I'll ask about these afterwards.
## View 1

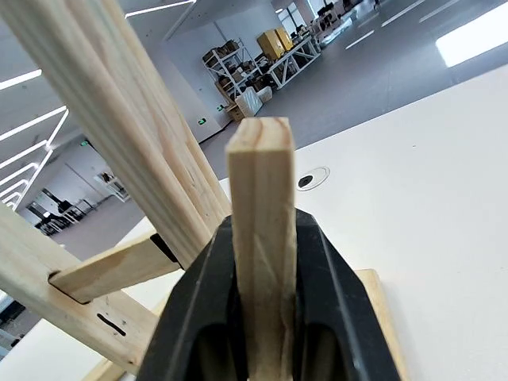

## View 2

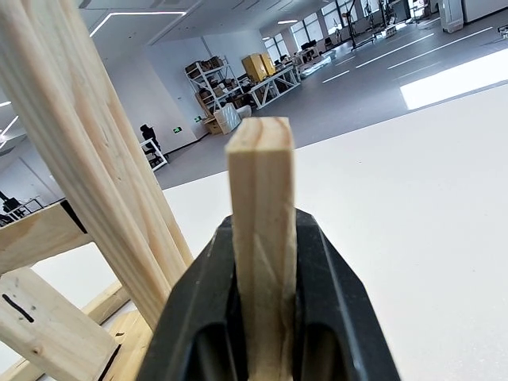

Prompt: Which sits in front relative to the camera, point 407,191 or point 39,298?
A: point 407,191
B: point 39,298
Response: B

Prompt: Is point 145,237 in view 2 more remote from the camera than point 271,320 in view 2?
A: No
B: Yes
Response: B

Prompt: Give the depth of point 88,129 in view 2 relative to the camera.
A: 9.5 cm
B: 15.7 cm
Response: A

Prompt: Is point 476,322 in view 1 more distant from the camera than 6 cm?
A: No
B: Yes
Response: B

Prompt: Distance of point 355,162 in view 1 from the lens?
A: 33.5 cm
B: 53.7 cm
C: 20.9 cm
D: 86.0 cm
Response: A

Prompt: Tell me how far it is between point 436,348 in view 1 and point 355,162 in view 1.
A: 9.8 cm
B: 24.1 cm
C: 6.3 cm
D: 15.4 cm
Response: B

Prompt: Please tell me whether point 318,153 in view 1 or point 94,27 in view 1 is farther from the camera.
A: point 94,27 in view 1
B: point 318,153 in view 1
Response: B

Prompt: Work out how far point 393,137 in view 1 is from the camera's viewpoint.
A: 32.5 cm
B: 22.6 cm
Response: A

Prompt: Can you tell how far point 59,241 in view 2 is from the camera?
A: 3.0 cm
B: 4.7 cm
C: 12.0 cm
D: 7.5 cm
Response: C

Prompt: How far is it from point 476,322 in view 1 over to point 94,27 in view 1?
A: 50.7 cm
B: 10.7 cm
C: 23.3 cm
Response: C

